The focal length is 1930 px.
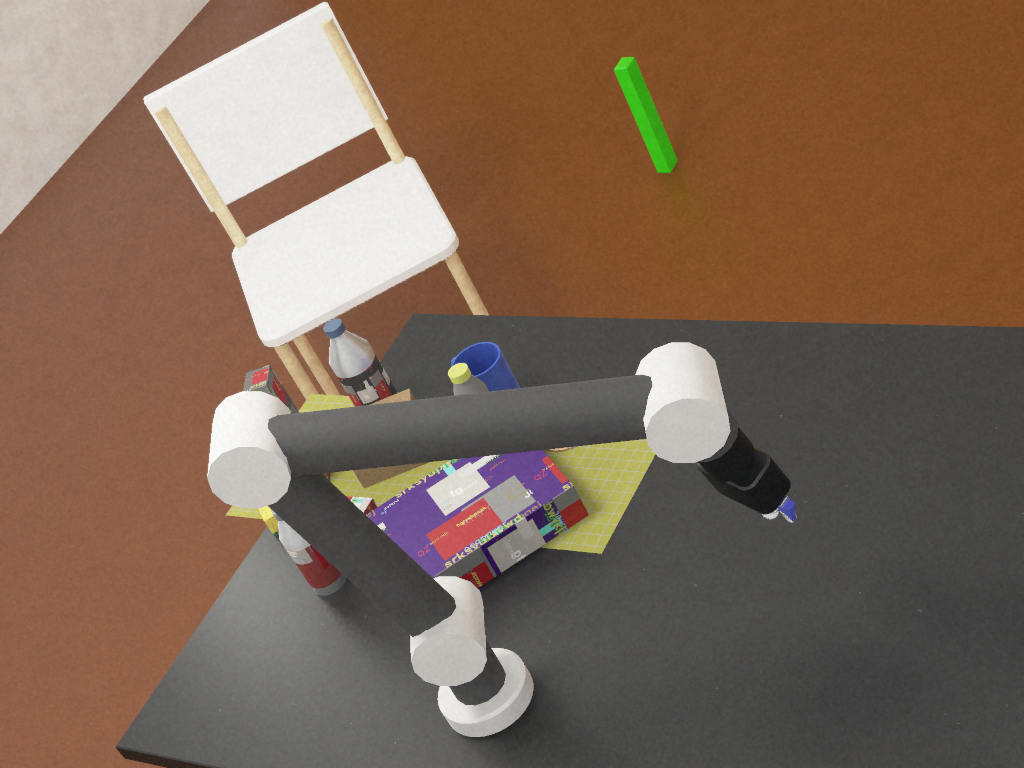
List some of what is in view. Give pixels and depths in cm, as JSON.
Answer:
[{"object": "bottle", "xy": [357, 366], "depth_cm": 285.3}]

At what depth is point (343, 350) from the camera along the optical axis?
284.7cm

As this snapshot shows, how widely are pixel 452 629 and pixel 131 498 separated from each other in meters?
2.262

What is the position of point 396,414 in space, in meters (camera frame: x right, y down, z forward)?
(-0.126, 0.033, 2.097)

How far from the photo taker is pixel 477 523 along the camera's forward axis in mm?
2590

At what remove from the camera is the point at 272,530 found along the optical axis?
283.1cm

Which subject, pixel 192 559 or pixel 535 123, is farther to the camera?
pixel 535 123

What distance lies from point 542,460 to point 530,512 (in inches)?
3.86

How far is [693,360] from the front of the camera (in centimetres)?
206.8

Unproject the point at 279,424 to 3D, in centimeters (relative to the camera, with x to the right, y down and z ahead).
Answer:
(-25.5, 4.4, 212.0)

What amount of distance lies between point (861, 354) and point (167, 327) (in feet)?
8.665

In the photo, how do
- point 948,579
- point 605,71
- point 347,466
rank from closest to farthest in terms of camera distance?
1. point 347,466
2. point 948,579
3. point 605,71

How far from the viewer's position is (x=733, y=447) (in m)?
2.115

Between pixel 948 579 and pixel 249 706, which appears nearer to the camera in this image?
pixel 948 579

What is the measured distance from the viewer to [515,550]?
2.580 m

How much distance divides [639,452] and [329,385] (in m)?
1.784

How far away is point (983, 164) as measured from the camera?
407.9 centimetres

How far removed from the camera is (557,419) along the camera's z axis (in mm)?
2066
